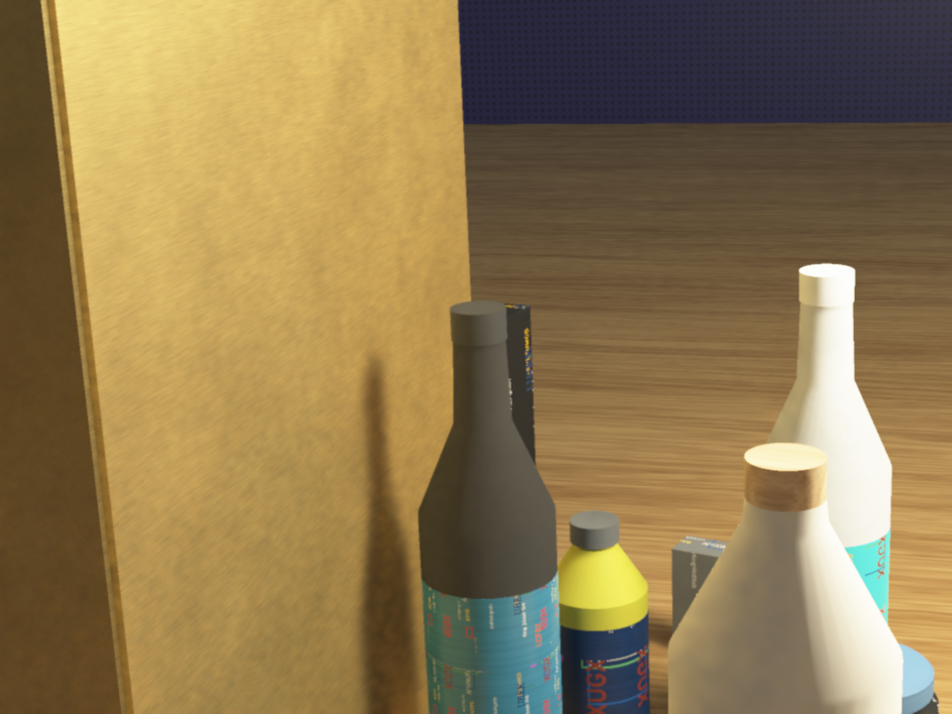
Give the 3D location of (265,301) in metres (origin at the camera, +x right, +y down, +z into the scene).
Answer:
(-0.098, -0.026, 0.780)

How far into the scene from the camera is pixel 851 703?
0.60 meters

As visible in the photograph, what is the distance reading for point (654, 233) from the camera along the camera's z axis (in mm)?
2471

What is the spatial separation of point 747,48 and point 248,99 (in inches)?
110.36

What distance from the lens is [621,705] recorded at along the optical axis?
101.2 centimetres

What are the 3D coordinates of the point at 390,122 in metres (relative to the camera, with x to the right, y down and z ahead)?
(-0.048, -0.130, 0.928)

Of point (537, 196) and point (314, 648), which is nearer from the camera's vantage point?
point (314, 648)

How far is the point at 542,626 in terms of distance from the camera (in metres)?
0.91

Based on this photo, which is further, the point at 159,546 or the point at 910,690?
the point at 910,690

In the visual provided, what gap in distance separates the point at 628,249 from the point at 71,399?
1.78m

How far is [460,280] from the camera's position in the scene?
3.484ft

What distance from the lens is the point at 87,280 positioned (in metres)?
0.63

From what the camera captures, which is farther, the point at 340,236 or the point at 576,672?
the point at 576,672

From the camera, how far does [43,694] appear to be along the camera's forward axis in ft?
2.24

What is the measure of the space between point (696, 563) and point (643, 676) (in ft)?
0.43

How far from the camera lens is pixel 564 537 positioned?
1.36 metres

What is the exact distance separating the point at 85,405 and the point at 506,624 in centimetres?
33.2
